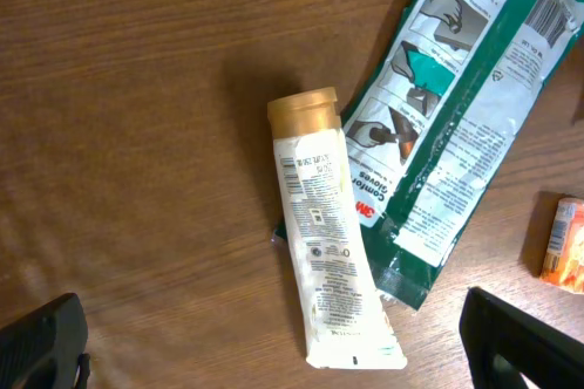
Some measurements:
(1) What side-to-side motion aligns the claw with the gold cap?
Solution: Right 0.017 m
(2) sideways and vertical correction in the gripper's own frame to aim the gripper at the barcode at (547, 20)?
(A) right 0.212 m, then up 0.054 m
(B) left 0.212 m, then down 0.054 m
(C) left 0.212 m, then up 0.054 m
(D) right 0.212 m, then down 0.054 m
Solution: A
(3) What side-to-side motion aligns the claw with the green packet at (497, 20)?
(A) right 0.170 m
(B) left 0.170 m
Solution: A
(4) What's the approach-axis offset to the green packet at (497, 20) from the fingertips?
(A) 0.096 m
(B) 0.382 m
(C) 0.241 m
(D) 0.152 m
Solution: C
